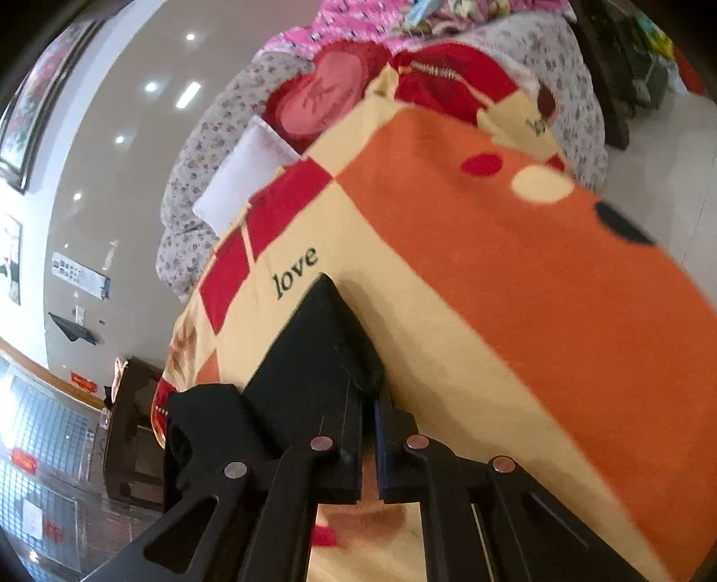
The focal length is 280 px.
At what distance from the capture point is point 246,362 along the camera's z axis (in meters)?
0.260

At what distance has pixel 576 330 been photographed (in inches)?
2.83

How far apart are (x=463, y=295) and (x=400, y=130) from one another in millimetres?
180

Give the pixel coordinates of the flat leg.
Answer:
(314, 349)

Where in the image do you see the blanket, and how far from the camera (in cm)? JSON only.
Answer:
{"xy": [493, 291], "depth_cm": 10.1}

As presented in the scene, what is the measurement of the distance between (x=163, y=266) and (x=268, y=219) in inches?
38.85

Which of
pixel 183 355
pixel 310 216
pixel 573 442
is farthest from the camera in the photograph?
pixel 183 355

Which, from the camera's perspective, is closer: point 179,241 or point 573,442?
point 573,442

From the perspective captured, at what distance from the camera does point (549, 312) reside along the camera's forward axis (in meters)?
0.082

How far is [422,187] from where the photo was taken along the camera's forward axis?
0.156m

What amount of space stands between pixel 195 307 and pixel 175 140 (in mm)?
1143

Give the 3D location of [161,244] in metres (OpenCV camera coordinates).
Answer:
(-0.855, -0.314, 0.932)

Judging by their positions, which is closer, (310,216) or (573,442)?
(573,442)

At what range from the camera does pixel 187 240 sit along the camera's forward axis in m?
0.902

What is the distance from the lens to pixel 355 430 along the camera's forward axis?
90 mm

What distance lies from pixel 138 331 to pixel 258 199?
1727 mm

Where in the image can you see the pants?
[202,425]

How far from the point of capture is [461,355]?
10.6 cm

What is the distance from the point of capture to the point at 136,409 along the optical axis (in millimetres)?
1740

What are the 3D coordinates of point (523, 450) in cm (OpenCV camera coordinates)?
(5.5, 4.5, 7.4)
